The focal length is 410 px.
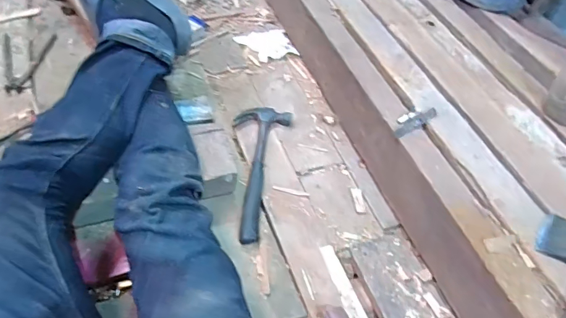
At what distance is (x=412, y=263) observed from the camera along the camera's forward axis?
0.750m

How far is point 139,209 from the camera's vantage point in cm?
51.9

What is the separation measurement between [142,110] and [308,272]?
39.8 cm

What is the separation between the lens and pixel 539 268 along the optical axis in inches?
24.38

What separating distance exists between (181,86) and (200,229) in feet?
1.809

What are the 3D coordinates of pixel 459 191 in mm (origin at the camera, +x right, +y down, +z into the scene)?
(291, 55, 696)

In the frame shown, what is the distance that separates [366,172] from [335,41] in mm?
307

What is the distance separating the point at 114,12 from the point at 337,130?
1.772 ft

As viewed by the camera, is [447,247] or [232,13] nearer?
[447,247]

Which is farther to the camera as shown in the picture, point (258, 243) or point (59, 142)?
point (258, 243)

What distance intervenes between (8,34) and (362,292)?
1.061m

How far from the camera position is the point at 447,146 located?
2.459ft

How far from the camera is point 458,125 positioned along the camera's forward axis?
78.8 cm

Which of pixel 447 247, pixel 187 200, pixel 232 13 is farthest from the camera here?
pixel 232 13

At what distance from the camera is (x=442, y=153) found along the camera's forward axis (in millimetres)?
740

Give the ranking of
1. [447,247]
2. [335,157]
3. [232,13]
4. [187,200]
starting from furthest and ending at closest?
[232,13] → [335,157] → [447,247] → [187,200]

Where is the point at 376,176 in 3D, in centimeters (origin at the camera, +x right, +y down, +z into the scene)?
(18.6, 3.5, 83.3)

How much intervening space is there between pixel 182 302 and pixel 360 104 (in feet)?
1.814

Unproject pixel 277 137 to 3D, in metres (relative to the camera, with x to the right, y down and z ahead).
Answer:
(-0.015, -0.047, 0.891)

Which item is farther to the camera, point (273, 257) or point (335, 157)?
point (335, 157)

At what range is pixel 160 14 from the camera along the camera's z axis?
0.825 metres

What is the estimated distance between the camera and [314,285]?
697mm

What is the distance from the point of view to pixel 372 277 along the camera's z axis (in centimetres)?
72.2
